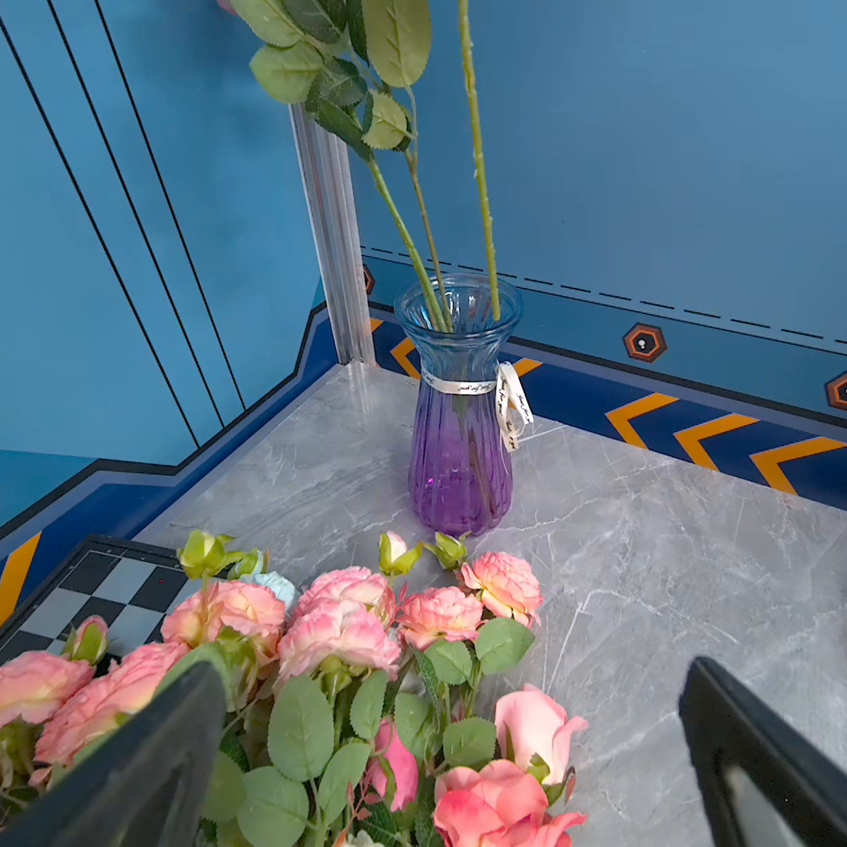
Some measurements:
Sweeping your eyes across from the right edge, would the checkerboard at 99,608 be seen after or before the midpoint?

After

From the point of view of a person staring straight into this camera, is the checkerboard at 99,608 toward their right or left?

Right

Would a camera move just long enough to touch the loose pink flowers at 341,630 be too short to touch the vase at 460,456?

Yes

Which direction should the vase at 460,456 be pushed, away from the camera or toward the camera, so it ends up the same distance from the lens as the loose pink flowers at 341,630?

Toward the camera

